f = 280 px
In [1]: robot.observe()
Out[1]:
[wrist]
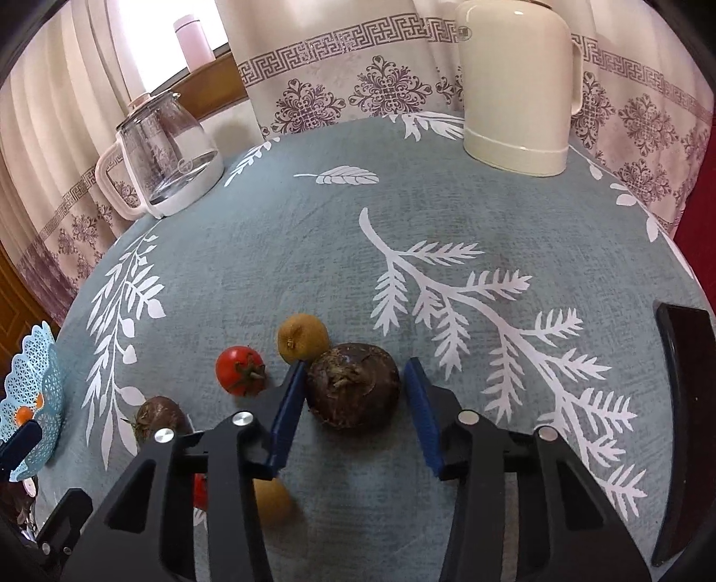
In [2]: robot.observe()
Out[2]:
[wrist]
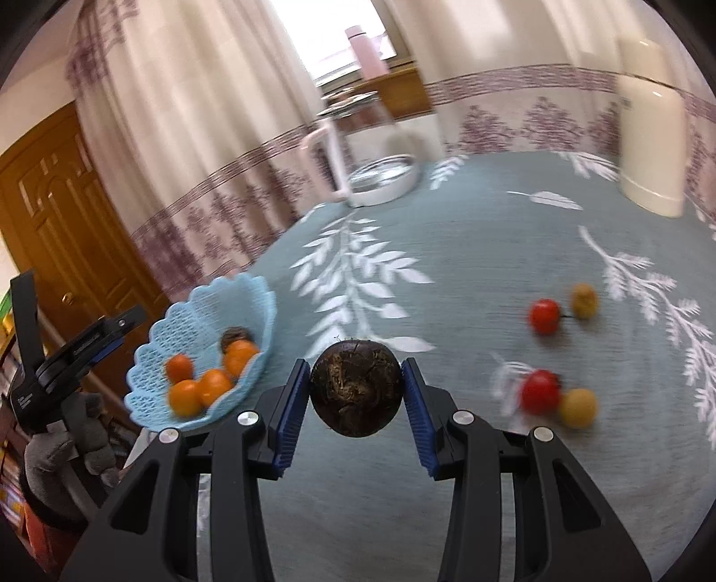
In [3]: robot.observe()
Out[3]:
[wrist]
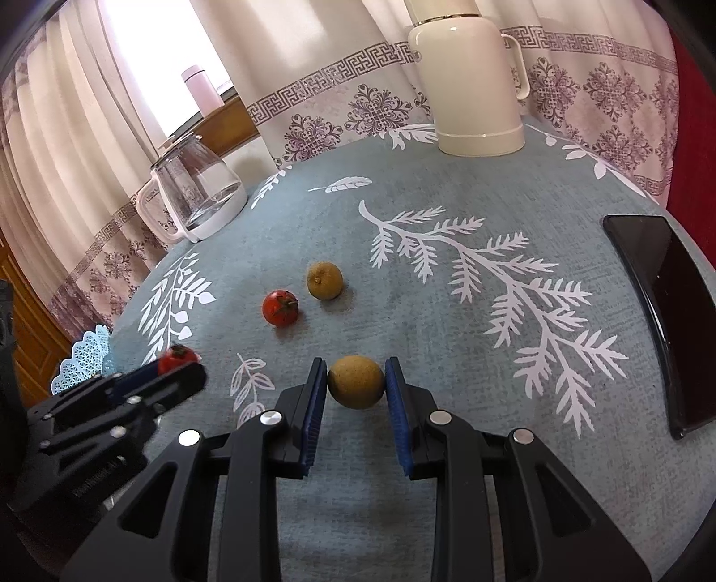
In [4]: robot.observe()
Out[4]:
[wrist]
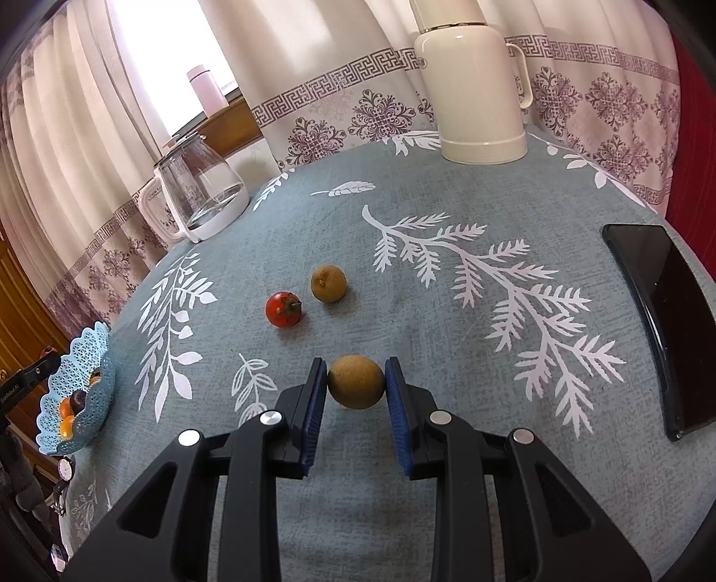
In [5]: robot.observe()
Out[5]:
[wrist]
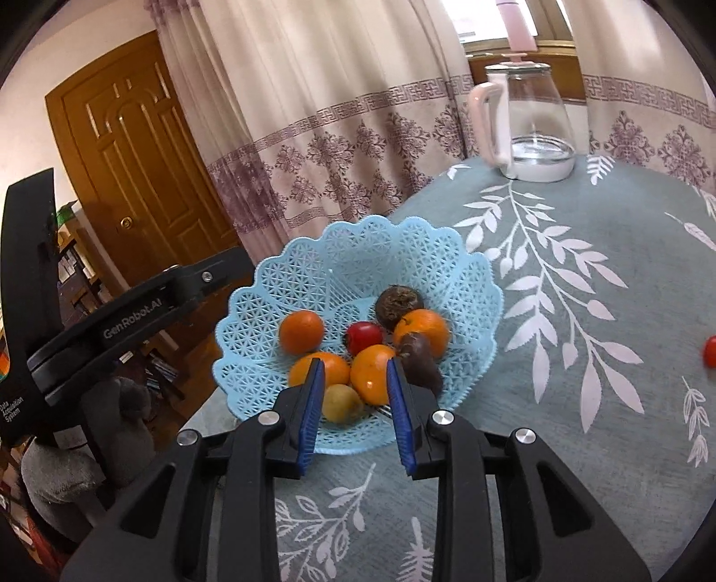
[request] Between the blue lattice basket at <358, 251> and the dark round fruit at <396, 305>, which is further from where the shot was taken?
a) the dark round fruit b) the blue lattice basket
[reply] b) the blue lattice basket
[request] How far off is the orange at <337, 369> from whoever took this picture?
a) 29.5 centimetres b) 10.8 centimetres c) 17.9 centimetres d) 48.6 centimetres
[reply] c) 17.9 centimetres
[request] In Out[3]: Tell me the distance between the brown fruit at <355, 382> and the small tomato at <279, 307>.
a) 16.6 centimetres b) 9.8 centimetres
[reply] b) 9.8 centimetres
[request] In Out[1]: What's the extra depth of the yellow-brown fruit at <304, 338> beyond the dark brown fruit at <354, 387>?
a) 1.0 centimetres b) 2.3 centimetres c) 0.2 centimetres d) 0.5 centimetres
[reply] b) 2.3 centimetres
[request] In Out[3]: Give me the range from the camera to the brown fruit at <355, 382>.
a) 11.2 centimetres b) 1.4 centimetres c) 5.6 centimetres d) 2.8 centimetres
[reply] a) 11.2 centimetres
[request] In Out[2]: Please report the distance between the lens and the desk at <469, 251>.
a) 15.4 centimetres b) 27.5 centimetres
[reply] b) 27.5 centimetres
